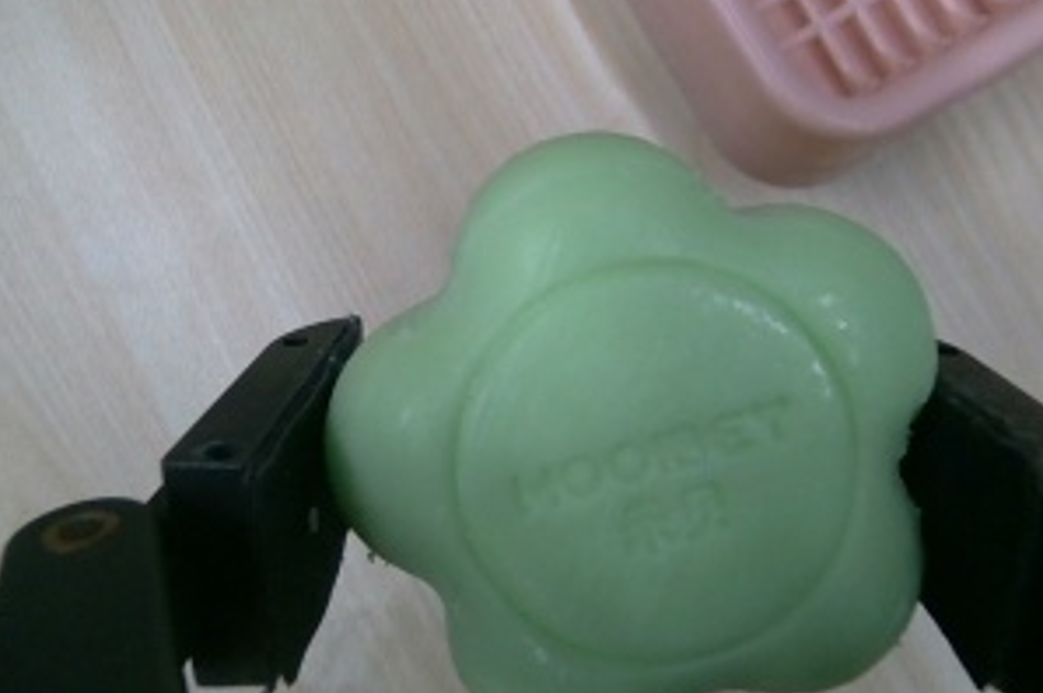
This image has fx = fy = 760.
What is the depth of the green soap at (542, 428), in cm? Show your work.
True size ≈ 5.1 cm
Edge pixels: (330, 414), (899, 454)
Size in the image = √((899 − 330)² + (454 − 414)²) = 570 px
Distance = focal length × true size ÷ size in the image = 760 × 5.1 ÷ 570 = 6.8 cm
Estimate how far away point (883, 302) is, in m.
0.065
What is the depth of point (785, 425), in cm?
6.2
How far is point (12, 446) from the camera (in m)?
0.168
